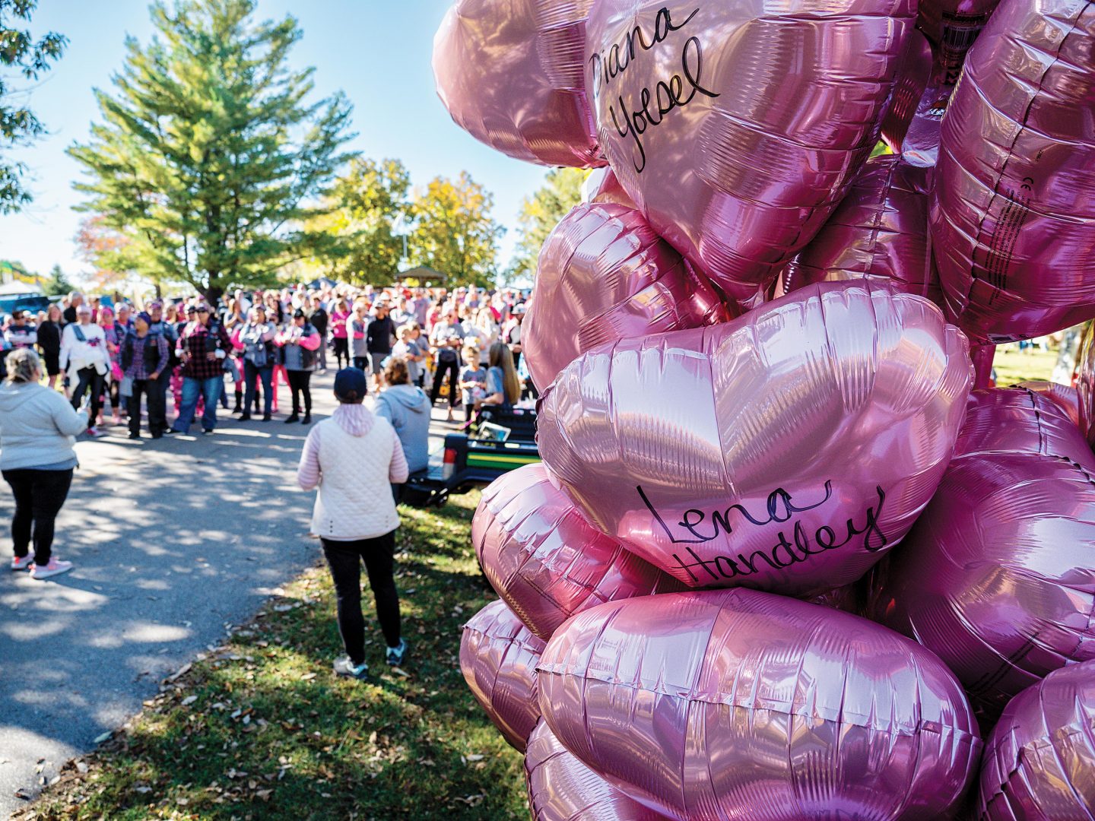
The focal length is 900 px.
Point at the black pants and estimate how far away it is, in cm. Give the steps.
Location: (353, 589)
Edge pixels: (360, 539), (363, 660)
Span in pixels = sqrt((363 - 360)^2 + (660 - 539)^2) = 121 px
True span ≈ 65.4 cm
Depth = focal length * true span / span in pixels = 900 * 65.4 / 121 = 486.4 cm
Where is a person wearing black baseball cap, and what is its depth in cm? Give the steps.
Location: (356, 515)
Edge pixels: (345, 368), (367, 672)
Span in pixels = sqrt((367 - 345)^2 + (672 - 368)^2) = 305 px
True span ≈ 159.1 cm
Depth = focal length * true span / span in pixels = 900 * 159.1 / 305 = 469.5 cm
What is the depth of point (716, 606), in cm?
203.5
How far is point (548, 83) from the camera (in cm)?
244.0
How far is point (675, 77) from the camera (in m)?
2.006
